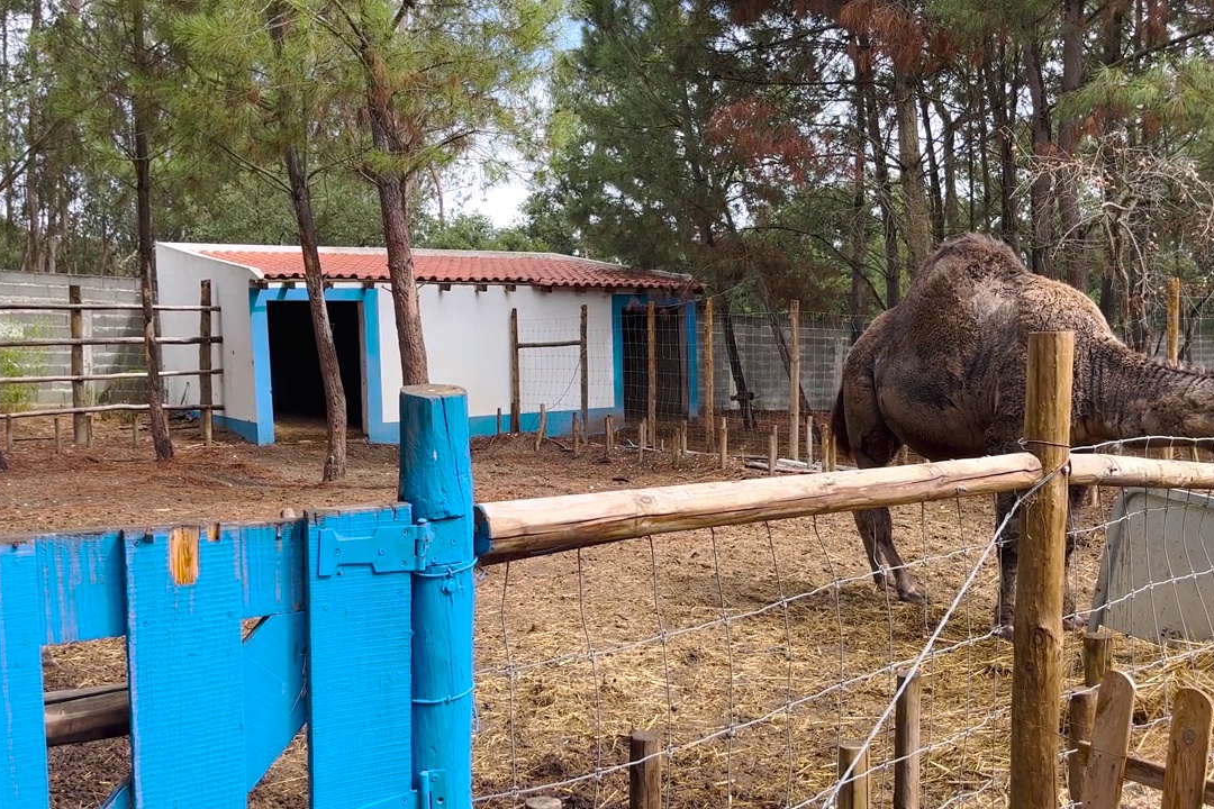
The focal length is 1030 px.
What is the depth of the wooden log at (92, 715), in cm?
151.7
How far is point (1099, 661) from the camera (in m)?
3.145
